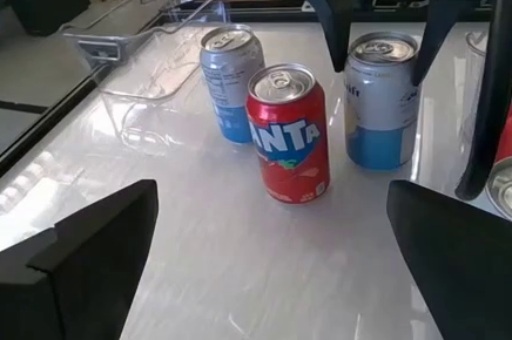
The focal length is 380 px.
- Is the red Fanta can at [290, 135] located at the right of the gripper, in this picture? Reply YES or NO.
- YES
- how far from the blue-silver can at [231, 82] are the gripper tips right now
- ~285 mm
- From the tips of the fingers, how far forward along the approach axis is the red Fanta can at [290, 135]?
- ~180 mm
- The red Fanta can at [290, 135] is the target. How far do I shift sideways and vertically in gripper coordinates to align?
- right 26 mm; down 47 mm
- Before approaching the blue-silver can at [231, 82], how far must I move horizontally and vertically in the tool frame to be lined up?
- left 23 mm; down 29 mm
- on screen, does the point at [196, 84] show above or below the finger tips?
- above
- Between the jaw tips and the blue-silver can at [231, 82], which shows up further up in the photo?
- the blue-silver can at [231, 82]
